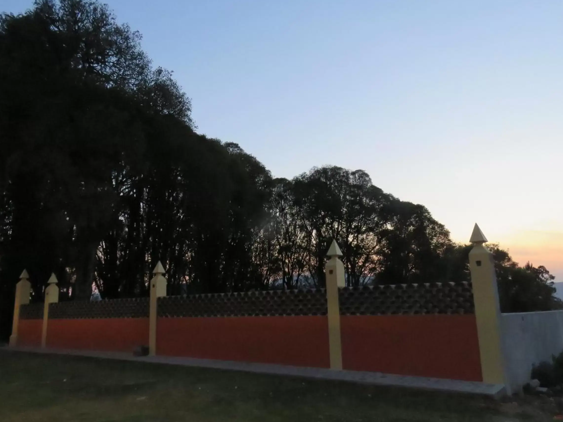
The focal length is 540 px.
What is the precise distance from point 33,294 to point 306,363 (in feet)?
49.8

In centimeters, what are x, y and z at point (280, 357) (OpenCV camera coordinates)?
(-2, 273, 1024)

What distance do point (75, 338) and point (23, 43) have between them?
9833mm

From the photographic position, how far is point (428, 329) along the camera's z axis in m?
8.02

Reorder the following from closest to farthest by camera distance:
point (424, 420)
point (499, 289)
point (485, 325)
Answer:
point (424, 420) < point (485, 325) < point (499, 289)

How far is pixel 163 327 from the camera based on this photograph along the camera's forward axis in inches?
519

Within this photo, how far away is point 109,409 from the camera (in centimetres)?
703

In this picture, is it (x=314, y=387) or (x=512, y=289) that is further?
(x=512, y=289)

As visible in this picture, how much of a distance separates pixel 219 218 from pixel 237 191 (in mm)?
3110

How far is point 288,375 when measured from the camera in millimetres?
9115

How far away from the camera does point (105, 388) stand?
874 cm

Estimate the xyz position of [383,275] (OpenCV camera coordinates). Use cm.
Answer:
(639, 403, 3422)

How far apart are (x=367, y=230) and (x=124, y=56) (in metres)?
20.1

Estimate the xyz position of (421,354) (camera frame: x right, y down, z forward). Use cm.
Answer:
(205, 211, 805)

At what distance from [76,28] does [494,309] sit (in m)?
17.1

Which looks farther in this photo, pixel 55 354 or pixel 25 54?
pixel 25 54

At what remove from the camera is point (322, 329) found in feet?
31.3

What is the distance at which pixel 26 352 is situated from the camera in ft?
52.7

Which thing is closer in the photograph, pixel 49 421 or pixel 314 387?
pixel 49 421

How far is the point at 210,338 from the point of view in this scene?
11871mm

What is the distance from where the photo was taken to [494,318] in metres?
7.28

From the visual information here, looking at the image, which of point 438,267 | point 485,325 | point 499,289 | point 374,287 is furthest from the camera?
point 438,267

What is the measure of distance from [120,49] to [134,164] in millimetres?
4770
